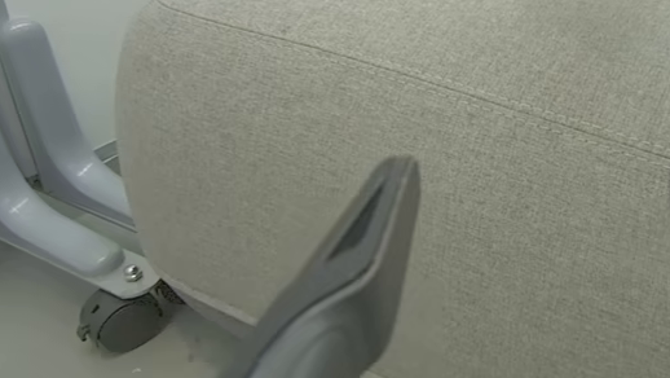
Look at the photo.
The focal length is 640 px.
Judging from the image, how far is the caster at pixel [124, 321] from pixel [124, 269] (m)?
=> 0.04 m
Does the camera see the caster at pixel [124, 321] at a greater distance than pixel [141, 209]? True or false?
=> True
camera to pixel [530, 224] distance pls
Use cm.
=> 30 cm
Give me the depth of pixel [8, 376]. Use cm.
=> 63 cm
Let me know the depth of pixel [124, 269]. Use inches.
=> 25 in
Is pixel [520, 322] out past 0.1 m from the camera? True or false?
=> True
